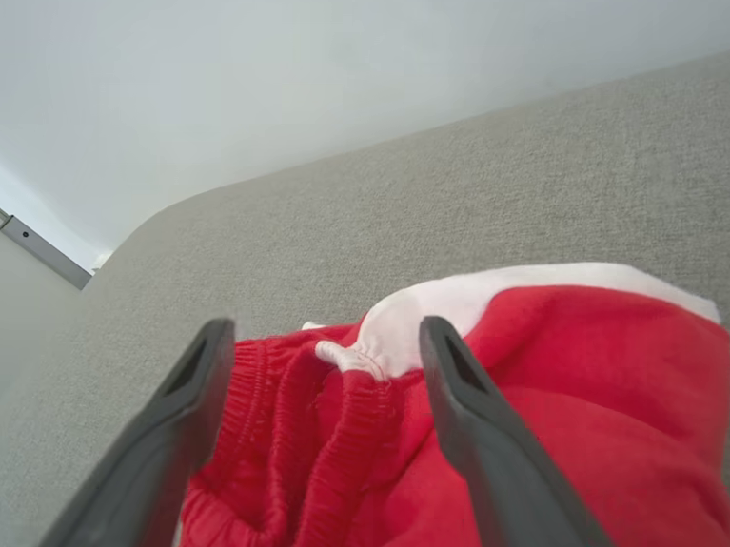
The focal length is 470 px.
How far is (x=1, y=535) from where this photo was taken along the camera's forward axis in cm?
20.6

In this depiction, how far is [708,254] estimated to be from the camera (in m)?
0.163

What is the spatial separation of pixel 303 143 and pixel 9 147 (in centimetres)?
50.0

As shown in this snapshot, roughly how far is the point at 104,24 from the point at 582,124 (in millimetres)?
489

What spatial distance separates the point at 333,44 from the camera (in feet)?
1.397

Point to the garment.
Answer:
(590,437)

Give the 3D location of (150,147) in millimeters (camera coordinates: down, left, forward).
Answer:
(-163, 280, 590)

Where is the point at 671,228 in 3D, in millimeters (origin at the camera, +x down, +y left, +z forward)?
(-16, -112, 177)

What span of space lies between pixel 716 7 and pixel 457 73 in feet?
0.606

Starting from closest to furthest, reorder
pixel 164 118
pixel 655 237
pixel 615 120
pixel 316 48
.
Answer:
1. pixel 655 237
2. pixel 615 120
3. pixel 316 48
4. pixel 164 118

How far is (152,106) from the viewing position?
1.774 feet

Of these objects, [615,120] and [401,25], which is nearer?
[615,120]

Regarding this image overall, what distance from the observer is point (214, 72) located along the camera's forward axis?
483 millimetres

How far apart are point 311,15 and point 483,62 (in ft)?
0.509

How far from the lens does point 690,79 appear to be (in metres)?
0.239

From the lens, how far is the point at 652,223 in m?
0.183

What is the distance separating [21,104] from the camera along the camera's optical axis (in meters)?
0.598
